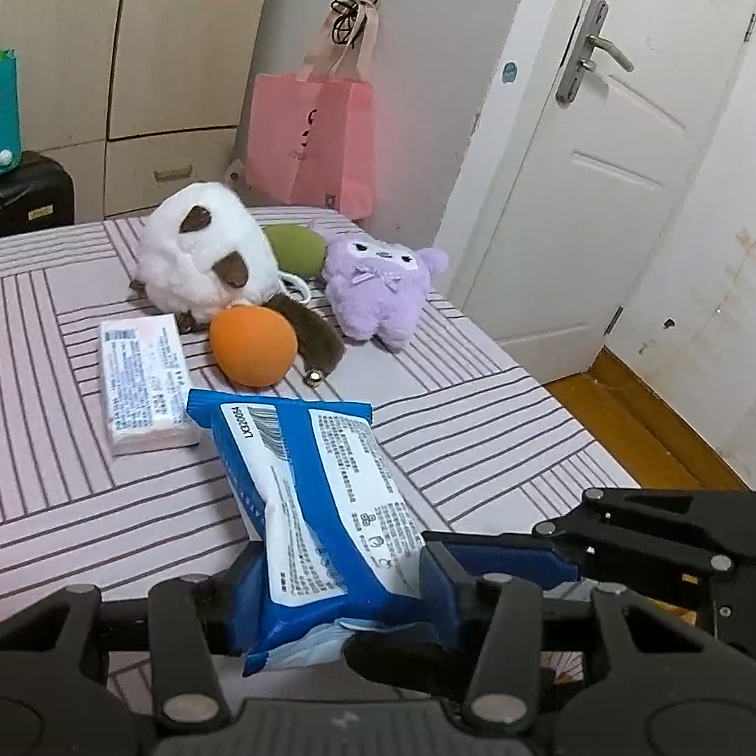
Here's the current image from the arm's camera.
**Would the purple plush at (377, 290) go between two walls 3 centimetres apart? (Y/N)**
N

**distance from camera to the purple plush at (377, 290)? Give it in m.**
0.305 metres

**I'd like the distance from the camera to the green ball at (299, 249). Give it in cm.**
32.4 centimetres

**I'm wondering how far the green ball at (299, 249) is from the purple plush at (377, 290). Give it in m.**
0.062 metres

